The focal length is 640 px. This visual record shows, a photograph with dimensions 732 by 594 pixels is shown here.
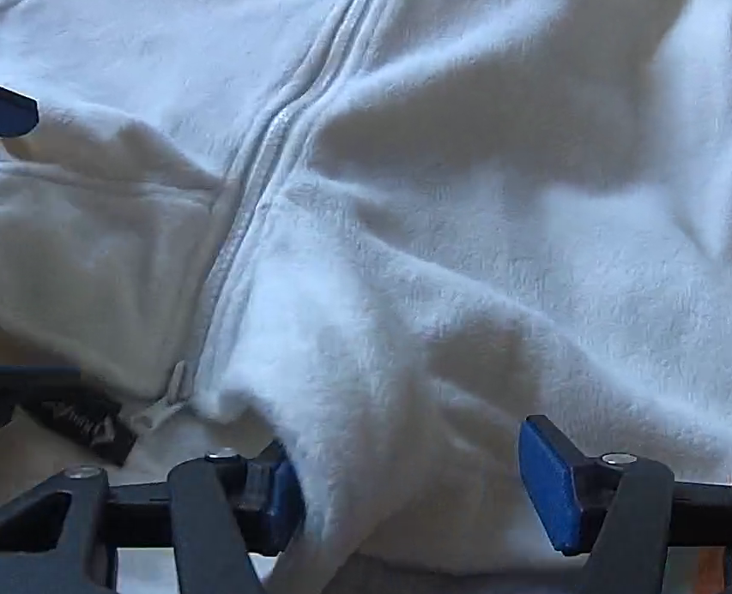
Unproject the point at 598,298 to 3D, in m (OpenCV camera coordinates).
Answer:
(0.078, 0.001, 0.205)

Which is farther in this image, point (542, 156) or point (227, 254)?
point (542, 156)

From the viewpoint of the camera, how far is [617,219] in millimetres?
226

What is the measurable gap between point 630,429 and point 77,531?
0.150m

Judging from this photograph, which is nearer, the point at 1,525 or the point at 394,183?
the point at 1,525

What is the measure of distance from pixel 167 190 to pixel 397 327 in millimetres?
101

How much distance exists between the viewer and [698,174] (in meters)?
0.236

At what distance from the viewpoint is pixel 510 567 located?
0.518ft

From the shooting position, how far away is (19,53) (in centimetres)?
28.2

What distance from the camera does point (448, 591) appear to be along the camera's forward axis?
16.2 cm

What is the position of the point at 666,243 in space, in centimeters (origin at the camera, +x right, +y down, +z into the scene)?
(11.1, -2.0, 21.8)

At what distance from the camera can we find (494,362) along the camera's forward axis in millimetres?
172

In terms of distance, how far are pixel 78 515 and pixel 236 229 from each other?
5.83 inches

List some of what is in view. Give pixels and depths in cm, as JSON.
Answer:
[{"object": "white fleece zip jacket", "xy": [510, 172], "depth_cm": 23.6}, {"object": "black label", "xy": [89, 423], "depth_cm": 16.5}]

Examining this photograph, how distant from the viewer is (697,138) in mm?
242

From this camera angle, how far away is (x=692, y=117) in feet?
0.805

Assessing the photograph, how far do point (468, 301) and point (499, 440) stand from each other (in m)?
0.039
